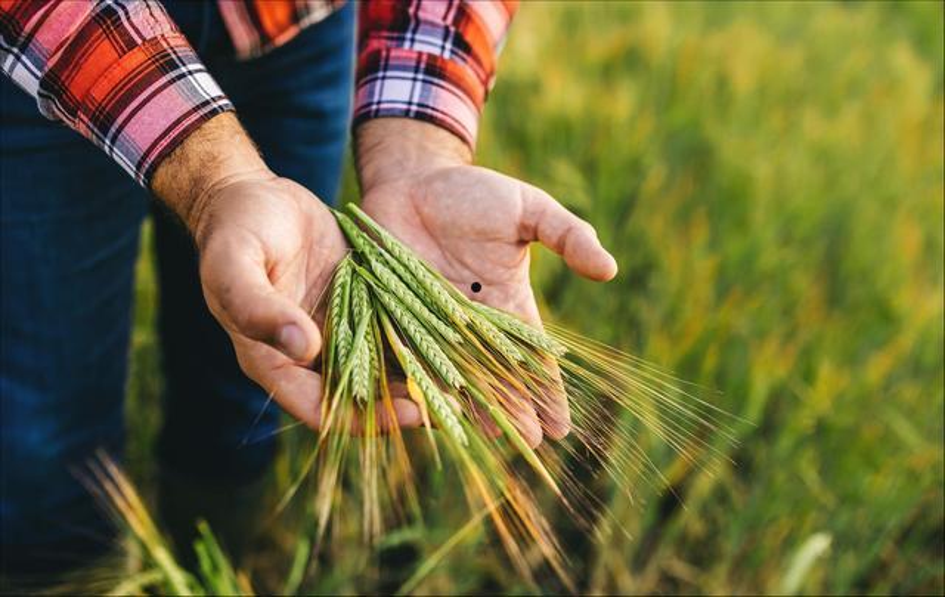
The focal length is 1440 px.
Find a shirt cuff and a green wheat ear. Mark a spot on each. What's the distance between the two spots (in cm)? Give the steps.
Shirt cuff: pixel (146, 104), depth ≈ 82.9 cm
Green wheat ear: pixel (363, 343), depth ≈ 80.2 cm
Difference in the image plane ≈ 18.7 cm
Depth difference = 82.9 − 80.2 = 2.7 cm
Straight-line distance = √(difference in the image plane² + depth difference²) = √(18.7² + 2.7²) = 18.9 cm
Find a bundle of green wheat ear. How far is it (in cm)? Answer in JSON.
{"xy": [477, 399], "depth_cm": 81.5}
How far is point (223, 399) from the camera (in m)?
1.150
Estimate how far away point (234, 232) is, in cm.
77.5
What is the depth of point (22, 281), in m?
0.960
